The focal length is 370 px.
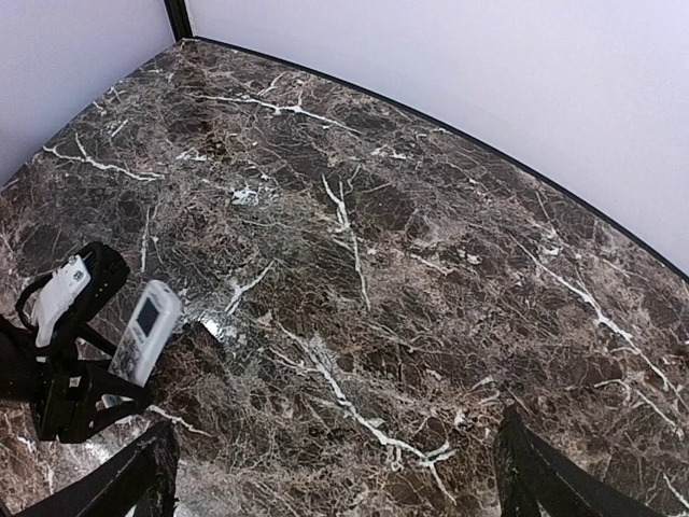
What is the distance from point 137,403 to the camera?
25.8 cm

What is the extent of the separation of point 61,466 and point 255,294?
0.27 meters

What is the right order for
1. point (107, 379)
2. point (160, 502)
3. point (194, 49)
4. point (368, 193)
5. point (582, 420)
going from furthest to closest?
point (194, 49), point (368, 193), point (582, 420), point (107, 379), point (160, 502)

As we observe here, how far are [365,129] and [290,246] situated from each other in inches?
7.80

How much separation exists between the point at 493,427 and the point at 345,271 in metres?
0.21

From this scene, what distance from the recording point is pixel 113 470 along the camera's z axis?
0.06 metres

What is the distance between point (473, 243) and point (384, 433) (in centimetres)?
21.7

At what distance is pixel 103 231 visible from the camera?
384 mm

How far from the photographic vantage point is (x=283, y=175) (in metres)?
0.42

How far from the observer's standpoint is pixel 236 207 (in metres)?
0.40

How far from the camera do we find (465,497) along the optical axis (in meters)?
0.26

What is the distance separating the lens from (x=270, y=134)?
456 millimetres

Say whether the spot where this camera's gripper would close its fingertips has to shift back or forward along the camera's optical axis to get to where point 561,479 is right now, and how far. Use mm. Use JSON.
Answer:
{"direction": "back", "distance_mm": 35}

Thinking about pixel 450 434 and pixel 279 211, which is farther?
pixel 279 211

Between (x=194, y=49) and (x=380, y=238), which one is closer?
(x=380, y=238)

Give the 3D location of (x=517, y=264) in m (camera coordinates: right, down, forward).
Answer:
(0.200, 0.006, 0.370)

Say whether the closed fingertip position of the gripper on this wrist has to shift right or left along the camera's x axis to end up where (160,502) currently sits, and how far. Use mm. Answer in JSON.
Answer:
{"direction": "left", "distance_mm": 48}

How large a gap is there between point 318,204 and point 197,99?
280mm

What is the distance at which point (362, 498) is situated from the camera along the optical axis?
26.2 centimetres

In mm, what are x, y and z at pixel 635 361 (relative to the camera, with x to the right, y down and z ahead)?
(344, 116, 312)

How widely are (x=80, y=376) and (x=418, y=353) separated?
11.12 inches

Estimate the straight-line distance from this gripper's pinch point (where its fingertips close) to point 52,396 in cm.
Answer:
21.2

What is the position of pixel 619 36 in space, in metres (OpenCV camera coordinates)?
(0.300, -0.234, 0.257)

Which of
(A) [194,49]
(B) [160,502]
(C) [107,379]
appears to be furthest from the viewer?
(A) [194,49]

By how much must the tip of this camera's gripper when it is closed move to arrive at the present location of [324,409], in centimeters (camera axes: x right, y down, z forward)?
(-0.9, 7.7, 20.5)

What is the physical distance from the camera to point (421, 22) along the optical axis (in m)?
0.39
